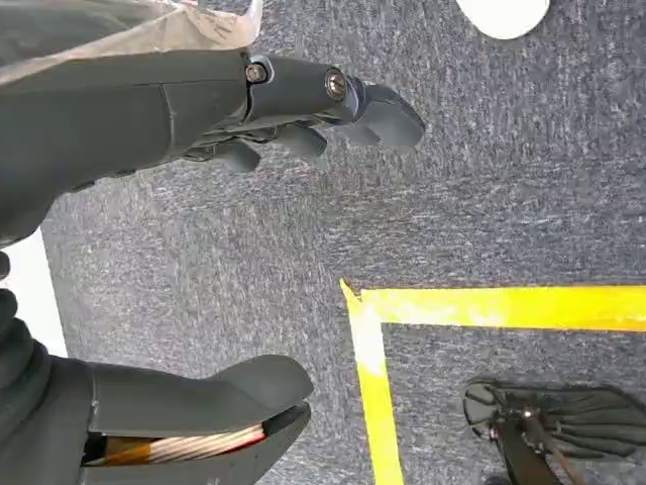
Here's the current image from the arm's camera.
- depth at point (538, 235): 59.7 cm
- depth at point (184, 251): 104.0 cm
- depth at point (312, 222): 80.6 cm
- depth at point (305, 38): 73.4 cm
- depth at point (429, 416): 74.4 cm
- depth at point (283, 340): 90.9 cm
